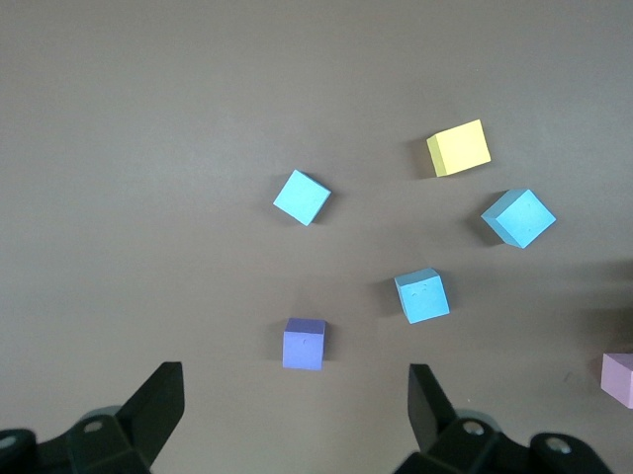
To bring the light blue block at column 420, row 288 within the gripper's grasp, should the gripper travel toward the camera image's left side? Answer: no
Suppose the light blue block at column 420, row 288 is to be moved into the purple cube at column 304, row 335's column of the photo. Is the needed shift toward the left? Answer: yes
